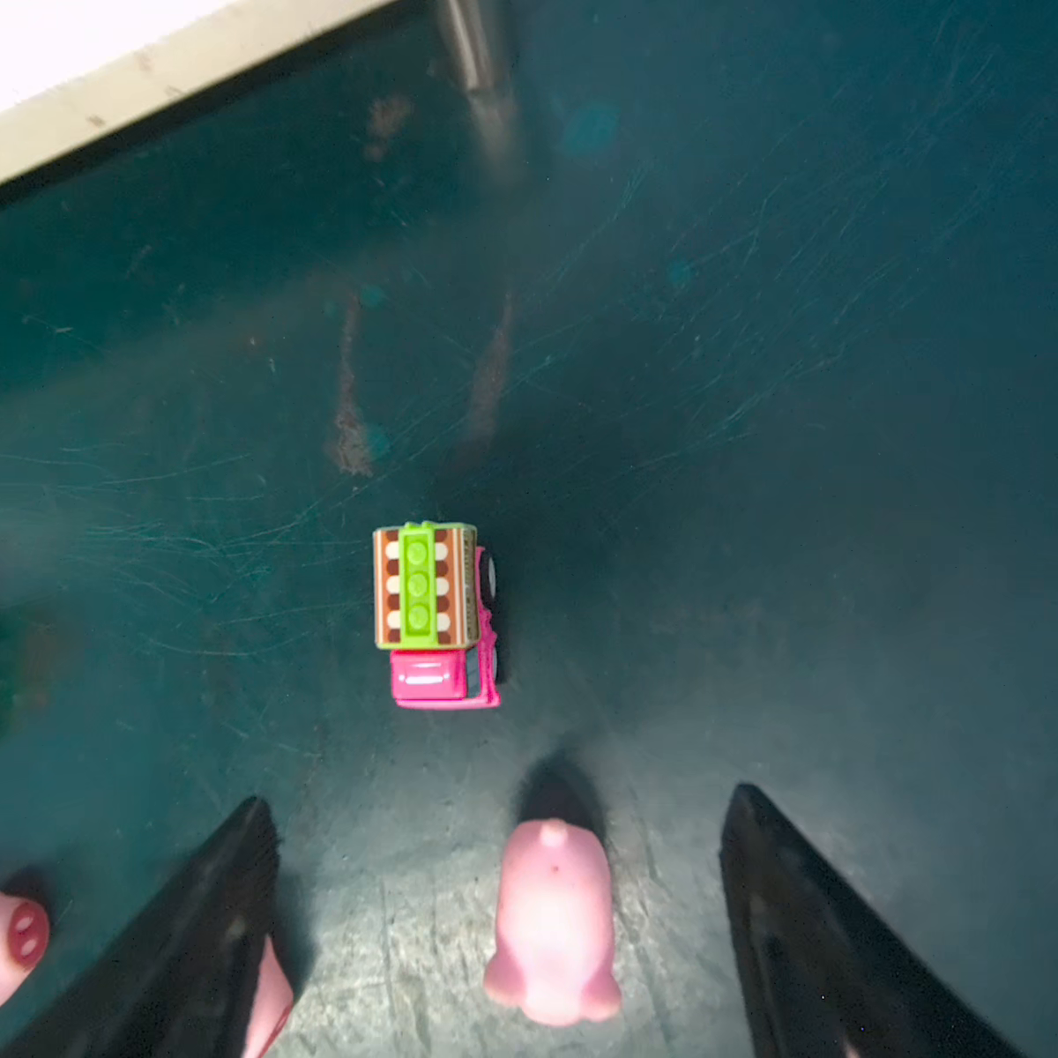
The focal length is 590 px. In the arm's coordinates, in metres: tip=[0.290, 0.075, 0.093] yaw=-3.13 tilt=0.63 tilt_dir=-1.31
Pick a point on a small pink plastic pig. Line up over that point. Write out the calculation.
Small pink plastic pig: at (553, 964)
Going straight down, the gripper lands at: (526, 712)
Error right in the picture: about 0.007 m
Error up in the picture: about -0.050 m
Picture right, in the arm's axes = (cos(yaw), sin(yaw)) = (cos(-3.13), sin(-3.13)) = (-1.000, -0.012)
Picture up, in the arm's axes = (-sin(yaw), cos(yaw)) = (0.012, -1.000)
Move = error right * picture right + error up * picture up = 0.007 * (-1.000, -0.012) + (-0.050) * (0.012, -1.000) = (-0.008, 0.050) m
Target = tip + move = (0.290, 0.075) + (-0.008, 0.050) = (0.282, 0.125) m
Distance to move = sqrt((-0.008)^2 + 0.050^2) = 0.051 m
Lined up before the move (within 0.02 m)? 0.051 >= 0.02, so no
